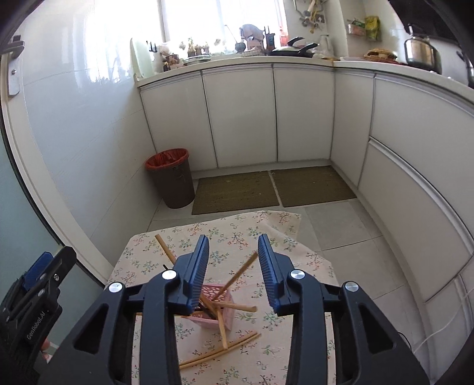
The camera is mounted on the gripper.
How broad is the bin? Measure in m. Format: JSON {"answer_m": 0.219}
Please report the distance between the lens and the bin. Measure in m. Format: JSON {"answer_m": 0.885}
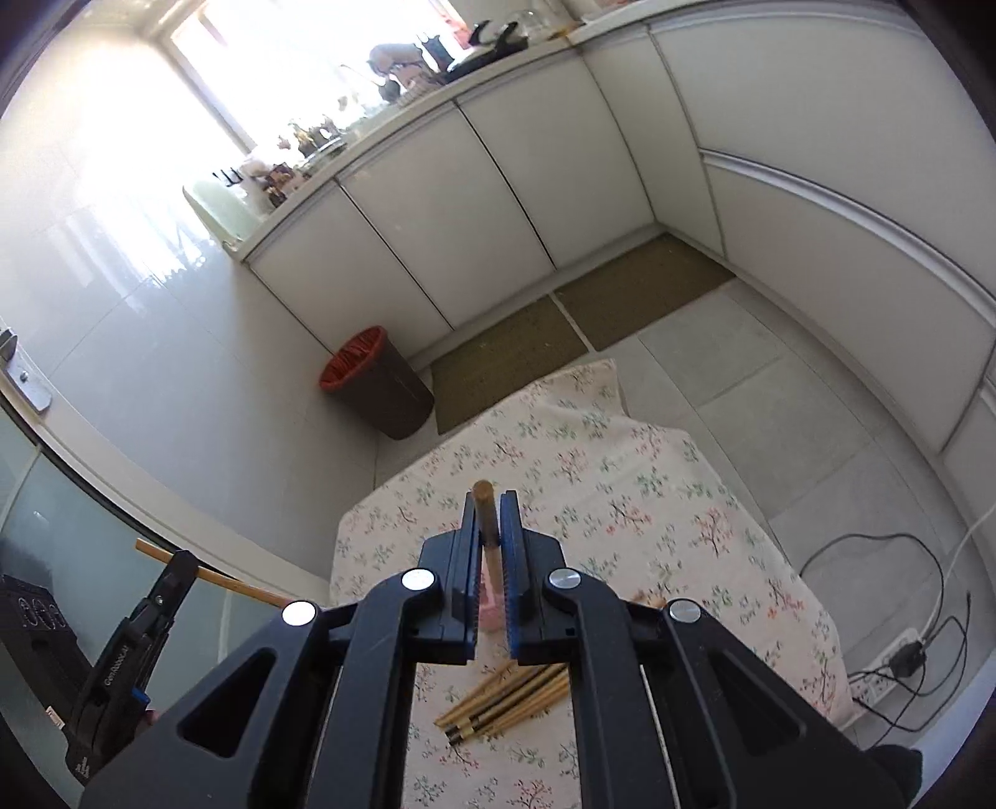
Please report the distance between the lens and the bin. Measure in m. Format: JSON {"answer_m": 1.009}
